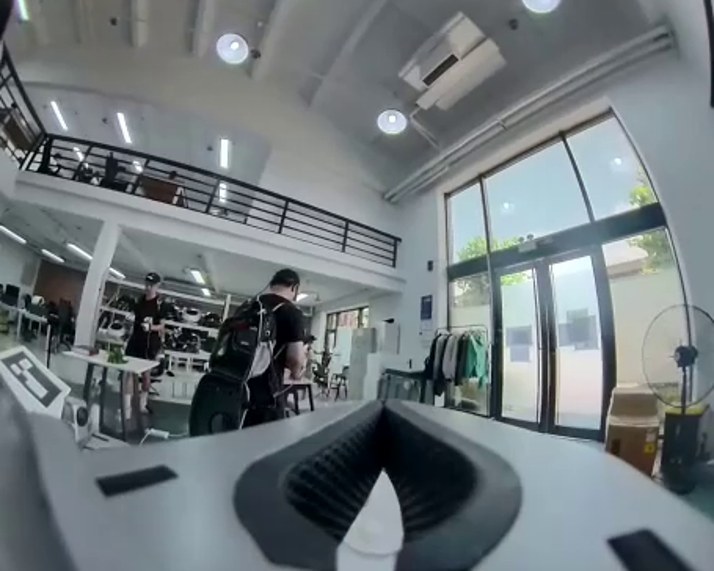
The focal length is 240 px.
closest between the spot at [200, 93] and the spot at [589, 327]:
The spot at [589, 327]
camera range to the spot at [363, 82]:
393 centimeters
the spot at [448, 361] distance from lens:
343 centimeters
